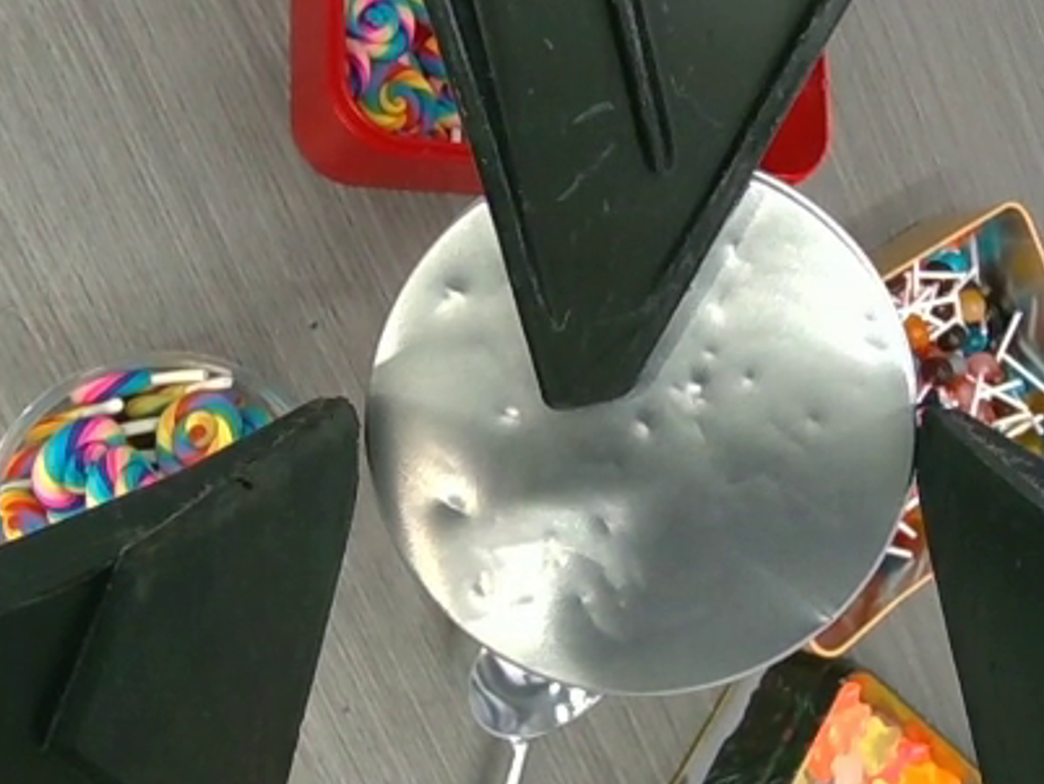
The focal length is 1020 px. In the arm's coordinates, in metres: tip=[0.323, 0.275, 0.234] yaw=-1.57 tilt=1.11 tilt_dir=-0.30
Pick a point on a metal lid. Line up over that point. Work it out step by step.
Metal lid: pixel (662, 537)
Where the gripper would land: (304, 450)
Error right in the image ~ 0.004 m
Error up in the image ~ -0.015 m
Image right, in the arm's axes = (cos(yaw), sin(yaw)) = (cos(-1.57), sin(-1.57)) = (0.001, -1.000)
Image up, in the arm's axes = (-sin(yaw), cos(yaw)) = (1.000, 0.001)
Move = error right * image right + error up * image up = 0.004 * (0.001, -1.000) + (-0.015) * (1.000, 0.001) = (-0.015, -0.004) m
Target = tip + move = (0.323, 0.275) + (-0.015, -0.004) = (0.308, 0.271) m
Distance to move = sqrt((-0.015)**2 + (-0.004)**2) = 0.016 m
Lined up before moving (within 0.02 m)? 0.016 < 0.02, so yes
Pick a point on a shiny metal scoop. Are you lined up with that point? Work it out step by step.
Shiny metal scoop: pixel (519, 707)
Where the gripper would land: (304, 450)
Error right in the image ~ 0.066 m
Error up in the image ~ -0.082 m
Image right, in the arm's axes = (cos(yaw), sin(yaw)) = (cos(-1.57), sin(-1.57)) = (0.001, -1.000)
Image up, in the arm's axes = (-sin(yaw), cos(yaw)) = (1.000, 0.001)
Move = error right * image right + error up * image up = 0.066 * (0.001, -1.000) + (-0.082) * (1.000, 0.001) = (-0.082, -0.066) m
Target = tip + move = (0.323, 0.275) + (-0.082, -0.066) = (0.241, 0.209) m
Distance to move = sqrt((-0.082)**2 + (-0.066)**2) = 0.105 m
Lined up (within 0.02 m)? 0.105 >= 0.02, so no
